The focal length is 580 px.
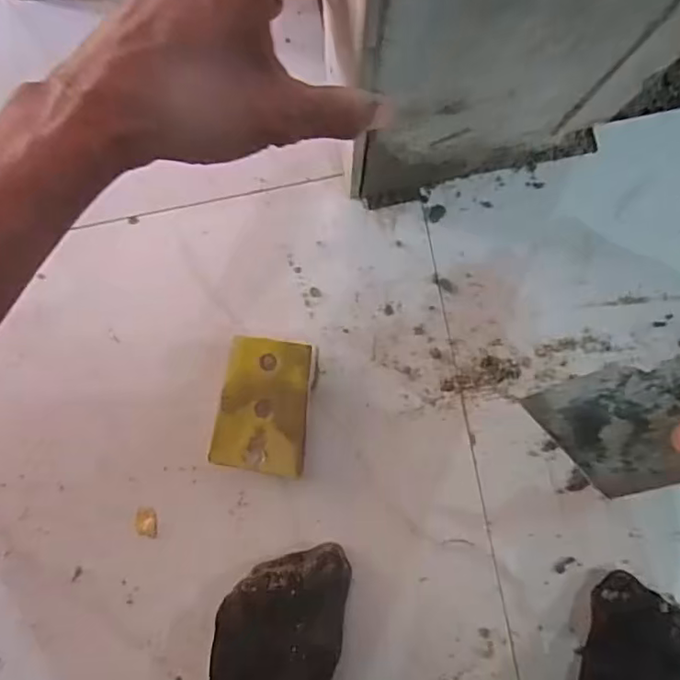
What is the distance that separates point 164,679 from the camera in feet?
1.56

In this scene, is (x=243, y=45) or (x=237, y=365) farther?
(x=237, y=365)

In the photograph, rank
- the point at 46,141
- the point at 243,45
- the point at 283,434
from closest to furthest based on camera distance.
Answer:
the point at 46,141 → the point at 243,45 → the point at 283,434

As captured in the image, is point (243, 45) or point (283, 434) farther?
point (283, 434)

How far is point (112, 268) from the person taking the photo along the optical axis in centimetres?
49.3

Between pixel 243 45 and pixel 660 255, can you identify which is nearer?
pixel 243 45

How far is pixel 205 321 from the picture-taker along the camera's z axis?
49.0cm

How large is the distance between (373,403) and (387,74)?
0.913 feet

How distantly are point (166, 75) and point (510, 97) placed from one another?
0.20 m

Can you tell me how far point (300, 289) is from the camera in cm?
48.7

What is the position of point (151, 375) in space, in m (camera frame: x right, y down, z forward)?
(-0.161, 0.030, 0.492)

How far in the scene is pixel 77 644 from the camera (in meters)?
0.48

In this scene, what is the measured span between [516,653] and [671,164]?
0.43 meters

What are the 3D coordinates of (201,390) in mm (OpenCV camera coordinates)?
(-117, 42, 487)

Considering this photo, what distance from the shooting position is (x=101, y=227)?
1.601ft

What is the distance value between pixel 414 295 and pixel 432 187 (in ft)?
0.30

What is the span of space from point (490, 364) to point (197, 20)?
343 mm

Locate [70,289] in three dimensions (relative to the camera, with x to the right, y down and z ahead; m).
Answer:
(-0.230, -0.043, 0.491)

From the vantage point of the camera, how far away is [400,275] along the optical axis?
1.597ft

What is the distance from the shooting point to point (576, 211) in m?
0.48

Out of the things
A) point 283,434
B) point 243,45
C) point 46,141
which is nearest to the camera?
point 46,141

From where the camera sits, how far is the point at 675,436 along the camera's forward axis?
0.32 meters

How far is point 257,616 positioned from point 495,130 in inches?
15.83
